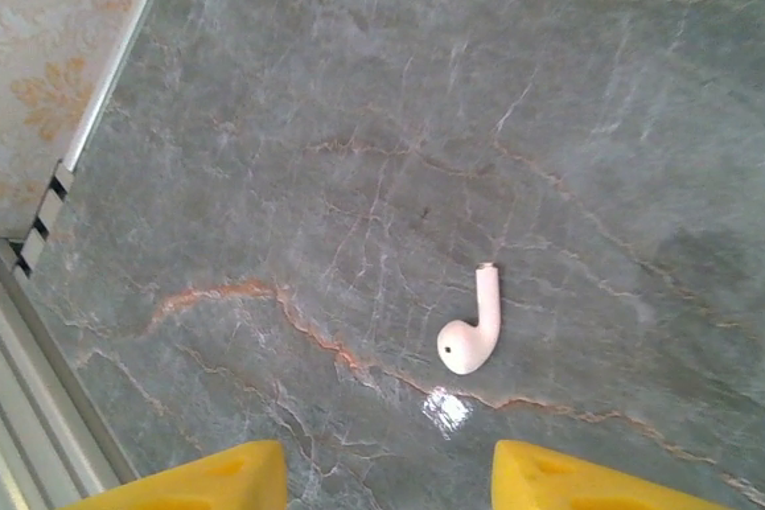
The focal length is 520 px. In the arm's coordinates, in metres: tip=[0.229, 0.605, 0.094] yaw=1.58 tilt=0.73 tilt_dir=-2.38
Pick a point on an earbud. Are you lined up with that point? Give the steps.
Earbud: pixel (473, 329)
Going straight down, the gripper lands at: (509, 401)
Offset right in the image ~ -0.009 m
Offset up in the image ~ 0.021 m
Image right, in the arm's axes = (cos(yaw), sin(yaw)) = (cos(1.58), sin(1.58)) = (-0.009, 1.000)
Image up, in the arm's axes = (-sin(yaw), cos(yaw)) = (-1.000, -0.009)
Move = offset right * image right + offset up * image up = -0.009 * (-0.009, 1.000) + 0.021 * (-1.000, -0.009) = (-0.021, -0.009) m
Target = tip + move = (0.229, 0.605) + (-0.021, -0.009) = (0.208, 0.596) m
Length of the move = sqrt((-0.021)**2 + (-0.009)**2) = 0.023 m
Lined up (within 0.02 m)? 0.023 >= 0.02, so no
